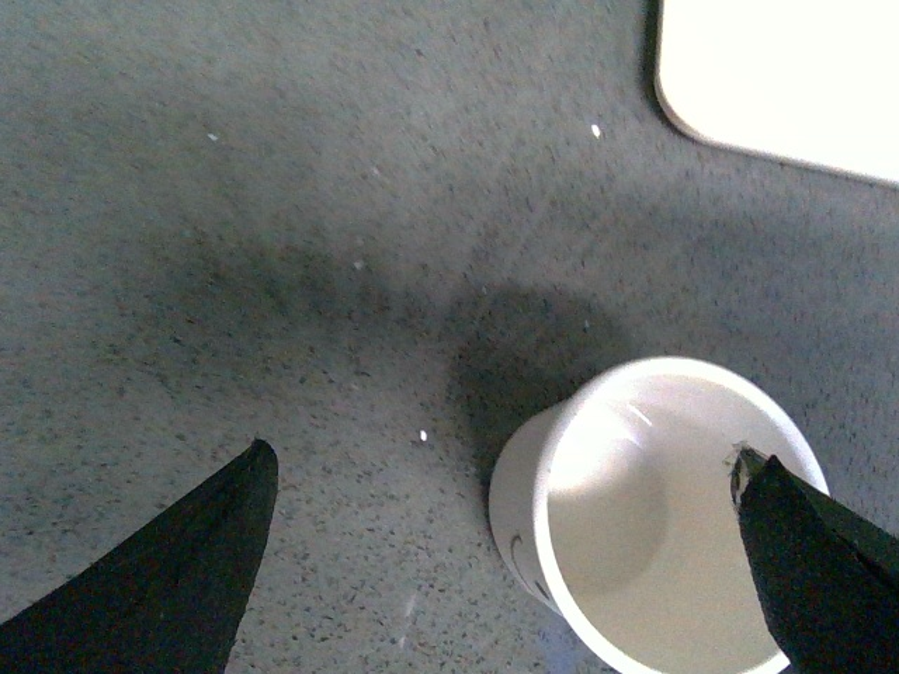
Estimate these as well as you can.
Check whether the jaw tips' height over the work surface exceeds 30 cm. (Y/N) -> N.
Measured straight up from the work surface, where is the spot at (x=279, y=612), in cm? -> Around 0.0 cm.
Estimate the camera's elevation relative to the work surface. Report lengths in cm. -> Around 23.3 cm.
